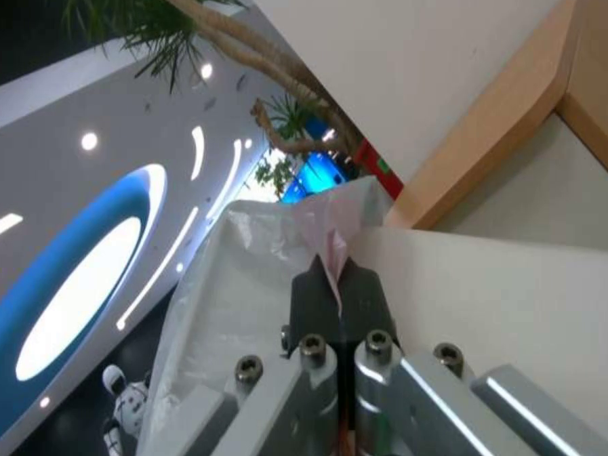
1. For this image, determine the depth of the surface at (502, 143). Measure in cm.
about 28.6 cm
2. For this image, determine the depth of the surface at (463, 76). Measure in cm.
about 62.1 cm
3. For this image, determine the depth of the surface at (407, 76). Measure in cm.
about 68.5 cm
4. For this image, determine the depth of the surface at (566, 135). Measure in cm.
about 26.8 cm
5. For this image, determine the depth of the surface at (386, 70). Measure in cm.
about 70.6 cm
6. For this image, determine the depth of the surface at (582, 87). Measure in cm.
about 26.8 cm
